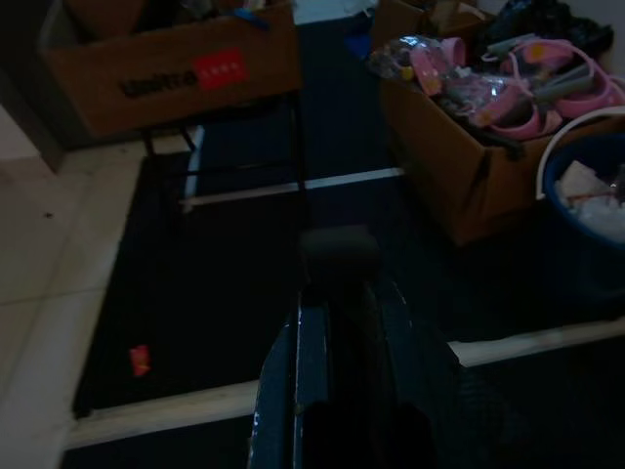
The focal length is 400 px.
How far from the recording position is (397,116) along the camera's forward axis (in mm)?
1040

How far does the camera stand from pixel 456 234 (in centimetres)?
95.3

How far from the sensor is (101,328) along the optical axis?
0.981 metres

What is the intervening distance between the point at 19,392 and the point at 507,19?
1485 mm

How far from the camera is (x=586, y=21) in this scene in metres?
0.928

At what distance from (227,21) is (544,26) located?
29.38 inches

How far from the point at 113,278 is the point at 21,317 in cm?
26.8

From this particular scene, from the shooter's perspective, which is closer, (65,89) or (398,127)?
(65,89)

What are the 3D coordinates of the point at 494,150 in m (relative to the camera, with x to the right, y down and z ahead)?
(0.349, -0.151, 0.758)

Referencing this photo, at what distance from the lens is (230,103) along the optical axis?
2.763 ft

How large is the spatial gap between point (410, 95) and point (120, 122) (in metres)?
0.646

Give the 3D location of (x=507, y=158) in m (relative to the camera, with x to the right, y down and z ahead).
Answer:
(0.380, -0.138, 0.770)

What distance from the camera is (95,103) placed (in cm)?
76.8

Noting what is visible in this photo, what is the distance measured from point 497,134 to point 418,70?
0.779 feet

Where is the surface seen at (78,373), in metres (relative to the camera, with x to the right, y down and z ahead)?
(-0.554, 0.342, 0.940)

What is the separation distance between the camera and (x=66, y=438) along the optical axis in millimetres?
830

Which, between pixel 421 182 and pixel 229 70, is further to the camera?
pixel 421 182

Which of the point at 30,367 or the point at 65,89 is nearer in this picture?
the point at 65,89

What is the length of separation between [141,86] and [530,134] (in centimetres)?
77.6

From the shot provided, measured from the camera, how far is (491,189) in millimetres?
816

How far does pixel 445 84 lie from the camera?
89.9cm
